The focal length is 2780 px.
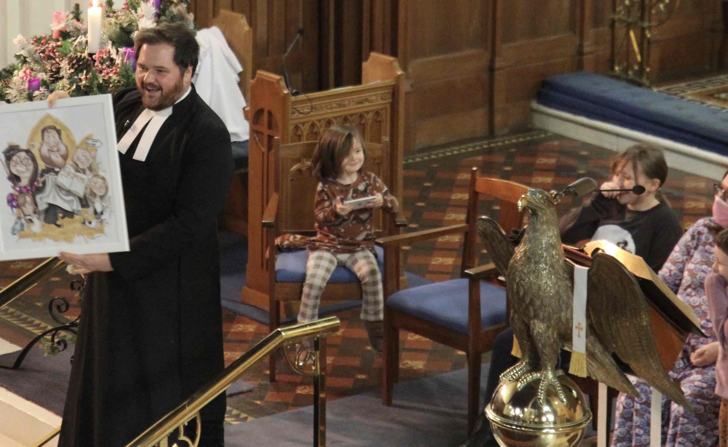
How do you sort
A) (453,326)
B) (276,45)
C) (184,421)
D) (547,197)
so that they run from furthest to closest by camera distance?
(276,45) > (453,326) > (184,421) > (547,197)

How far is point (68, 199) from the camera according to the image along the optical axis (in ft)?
24.1

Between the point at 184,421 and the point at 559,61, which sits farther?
the point at 559,61

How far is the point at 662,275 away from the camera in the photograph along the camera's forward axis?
31.7 ft

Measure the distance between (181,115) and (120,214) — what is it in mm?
526

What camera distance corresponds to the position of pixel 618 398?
9.19 meters

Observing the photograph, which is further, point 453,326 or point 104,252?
point 453,326

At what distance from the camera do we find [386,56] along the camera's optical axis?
13.9m

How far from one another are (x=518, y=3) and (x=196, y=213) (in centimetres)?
1199

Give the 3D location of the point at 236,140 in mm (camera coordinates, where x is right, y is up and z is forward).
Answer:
(-697, 456, 15196)

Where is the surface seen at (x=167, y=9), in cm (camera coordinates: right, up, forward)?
(-78, 84, 1097)

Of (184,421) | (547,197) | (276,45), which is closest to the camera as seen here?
(547,197)

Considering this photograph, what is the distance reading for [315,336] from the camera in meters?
7.67

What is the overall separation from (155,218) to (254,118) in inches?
202

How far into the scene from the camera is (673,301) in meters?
4.72

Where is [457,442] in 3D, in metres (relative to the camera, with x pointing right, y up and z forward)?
(0.35, -0.81, 10.32)

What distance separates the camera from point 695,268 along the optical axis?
9332 mm

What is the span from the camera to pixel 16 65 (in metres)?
10.1

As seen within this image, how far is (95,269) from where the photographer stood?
7637 mm

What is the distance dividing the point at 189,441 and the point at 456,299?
131 inches

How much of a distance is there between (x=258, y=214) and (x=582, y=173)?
486 centimetres

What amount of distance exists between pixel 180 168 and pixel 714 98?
41.6 ft
